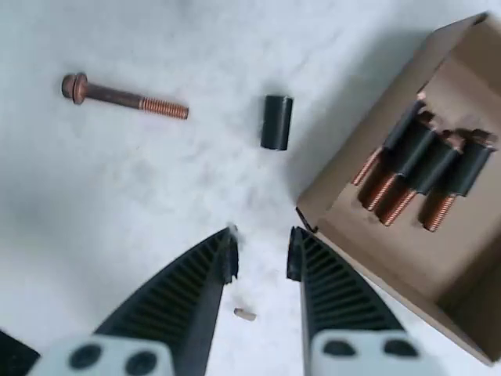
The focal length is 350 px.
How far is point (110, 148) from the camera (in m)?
0.225
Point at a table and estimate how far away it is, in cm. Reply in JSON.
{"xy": [118, 196], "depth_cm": 23.2}
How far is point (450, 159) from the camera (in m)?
0.217
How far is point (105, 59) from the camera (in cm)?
21.4
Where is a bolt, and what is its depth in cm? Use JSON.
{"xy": [126, 99], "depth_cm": 21.0}
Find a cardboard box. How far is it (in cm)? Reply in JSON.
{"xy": [462, 262], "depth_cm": 25.2}
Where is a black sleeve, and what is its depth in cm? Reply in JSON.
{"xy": [275, 122], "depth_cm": 21.4}
